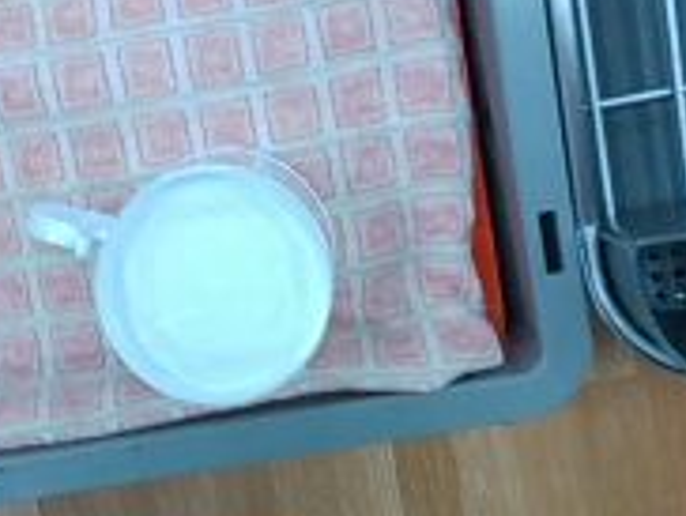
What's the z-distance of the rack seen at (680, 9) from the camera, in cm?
44.2 cm.
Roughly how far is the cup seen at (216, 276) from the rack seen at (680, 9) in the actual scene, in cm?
22.3 cm.
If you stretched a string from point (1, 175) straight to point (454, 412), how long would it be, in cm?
17.3 cm.
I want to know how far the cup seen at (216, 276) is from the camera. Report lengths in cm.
31.9 cm.
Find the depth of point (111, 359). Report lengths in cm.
39.8 cm.
